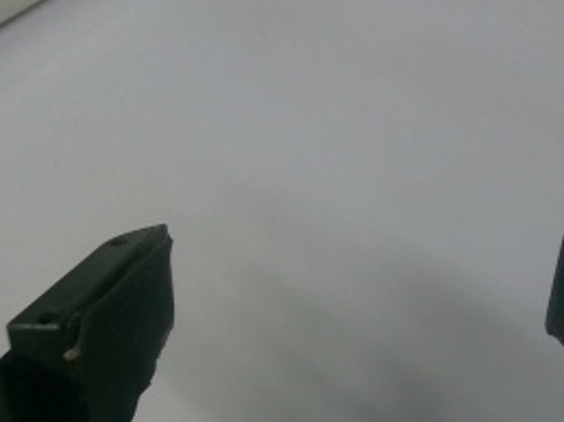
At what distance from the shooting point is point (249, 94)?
0.932ft

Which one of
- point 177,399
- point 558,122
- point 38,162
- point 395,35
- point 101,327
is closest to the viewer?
point 101,327

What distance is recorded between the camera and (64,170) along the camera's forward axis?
0.868 feet

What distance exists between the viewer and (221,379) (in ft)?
0.62

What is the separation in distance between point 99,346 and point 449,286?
0.17 m

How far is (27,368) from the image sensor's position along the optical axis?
0.07 meters

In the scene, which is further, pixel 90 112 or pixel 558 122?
pixel 90 112

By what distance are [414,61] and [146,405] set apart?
0.774ft

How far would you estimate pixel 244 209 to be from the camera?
0.776ft

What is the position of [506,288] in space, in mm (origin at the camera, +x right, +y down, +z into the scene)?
(97, 33, 198)

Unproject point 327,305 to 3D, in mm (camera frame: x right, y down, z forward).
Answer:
(20, 41, 203)

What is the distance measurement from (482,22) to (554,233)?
0.16 metres

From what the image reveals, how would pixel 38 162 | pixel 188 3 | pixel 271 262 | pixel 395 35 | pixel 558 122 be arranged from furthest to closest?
pixel 188 3, pixel 395 35, pixel 38 162, pixel 558 122, pixel 271 262

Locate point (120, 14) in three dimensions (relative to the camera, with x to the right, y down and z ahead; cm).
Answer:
(-11.3, -13.8, 34.5)

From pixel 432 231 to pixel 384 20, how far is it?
0.16m

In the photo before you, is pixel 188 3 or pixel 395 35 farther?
pixel 188 3

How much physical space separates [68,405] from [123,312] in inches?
0.58

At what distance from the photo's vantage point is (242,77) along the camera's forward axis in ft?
0.96

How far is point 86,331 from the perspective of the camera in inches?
2.58

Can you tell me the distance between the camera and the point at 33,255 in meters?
0.23

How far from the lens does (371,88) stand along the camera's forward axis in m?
0.28

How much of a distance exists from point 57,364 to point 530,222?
0.688 feet

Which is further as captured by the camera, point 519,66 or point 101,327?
point 519,66
